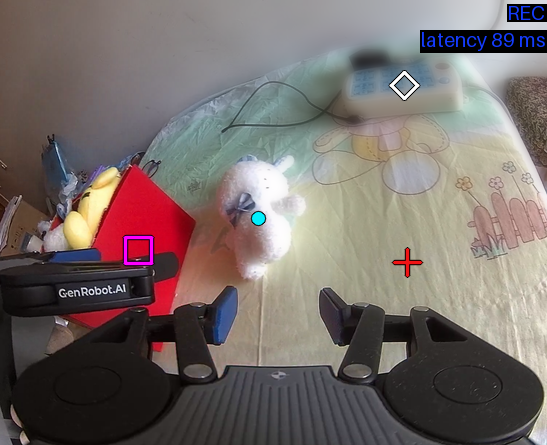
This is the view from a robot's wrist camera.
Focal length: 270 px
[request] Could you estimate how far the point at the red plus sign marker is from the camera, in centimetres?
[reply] 21.5
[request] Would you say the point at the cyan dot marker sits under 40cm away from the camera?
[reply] Yes
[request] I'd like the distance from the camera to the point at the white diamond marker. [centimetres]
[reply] 29.3
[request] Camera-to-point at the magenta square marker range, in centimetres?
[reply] 28.8
